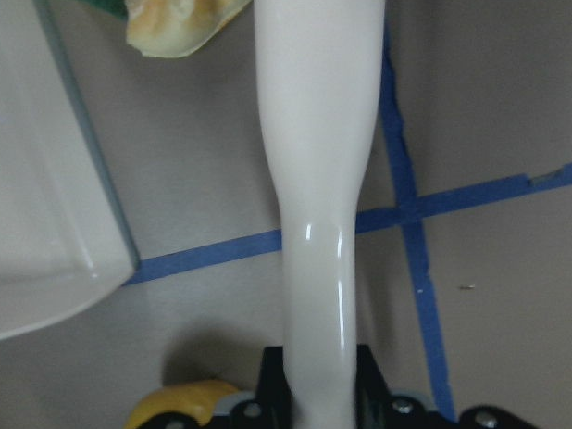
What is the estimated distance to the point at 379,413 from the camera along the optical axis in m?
0.11

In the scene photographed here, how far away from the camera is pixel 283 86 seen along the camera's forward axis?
12.2 cm

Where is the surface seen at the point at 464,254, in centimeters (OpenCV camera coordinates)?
(8.3, 1.9, 19.9)

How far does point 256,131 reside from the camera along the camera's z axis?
0.610 feet

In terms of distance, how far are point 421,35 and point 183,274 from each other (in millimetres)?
149

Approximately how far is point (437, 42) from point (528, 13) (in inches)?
1.54

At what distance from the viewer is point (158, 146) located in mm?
187

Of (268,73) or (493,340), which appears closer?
(268,73)

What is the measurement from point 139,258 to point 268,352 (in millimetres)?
85

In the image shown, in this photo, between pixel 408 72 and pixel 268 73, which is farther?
pixel 408 72

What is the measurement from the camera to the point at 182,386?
0.666 feet

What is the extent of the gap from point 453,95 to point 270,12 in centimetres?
9.9

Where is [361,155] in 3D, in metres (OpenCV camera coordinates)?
(0.022, -0.018, 0.127)

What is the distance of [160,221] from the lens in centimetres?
19.6

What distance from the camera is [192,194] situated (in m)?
0.19

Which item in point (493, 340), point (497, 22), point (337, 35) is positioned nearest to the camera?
point (337, 35)

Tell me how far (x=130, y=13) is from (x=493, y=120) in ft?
0.50

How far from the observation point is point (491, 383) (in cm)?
21.4

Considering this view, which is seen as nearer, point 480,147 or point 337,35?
point 337,35

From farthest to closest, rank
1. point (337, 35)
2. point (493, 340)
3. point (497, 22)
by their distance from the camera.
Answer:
point (493, 340)
point (497, 22)
point (337, 35)

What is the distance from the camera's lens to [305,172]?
12.4cm

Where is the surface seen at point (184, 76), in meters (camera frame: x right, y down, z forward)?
(-0.043, -0.058, 0.180)
